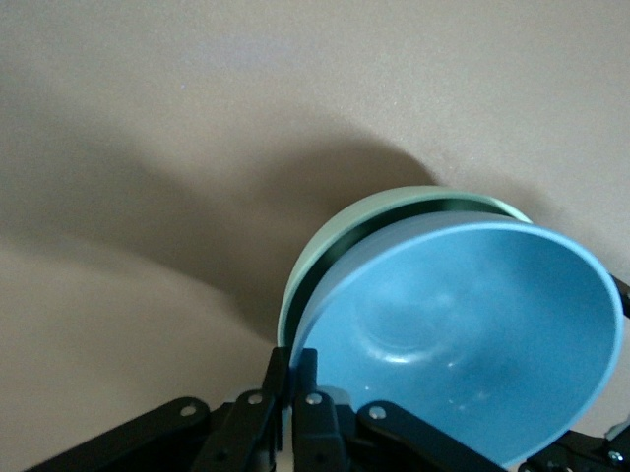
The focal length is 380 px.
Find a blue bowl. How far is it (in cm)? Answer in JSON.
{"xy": [477, 320], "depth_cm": 19.3}
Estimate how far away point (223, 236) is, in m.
0.200
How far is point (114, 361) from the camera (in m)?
0.222
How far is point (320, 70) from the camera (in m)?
0.173
